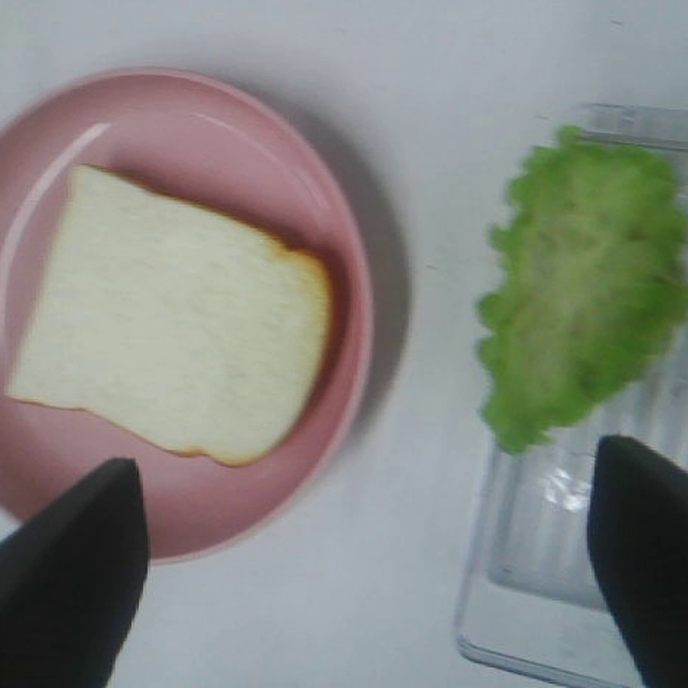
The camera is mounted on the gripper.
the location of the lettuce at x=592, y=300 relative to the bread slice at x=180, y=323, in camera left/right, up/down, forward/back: 6.2 inches to the right, 0.4 inches up and 1.4 inches back
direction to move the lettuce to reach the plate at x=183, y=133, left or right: left
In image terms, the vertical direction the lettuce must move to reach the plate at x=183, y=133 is up.
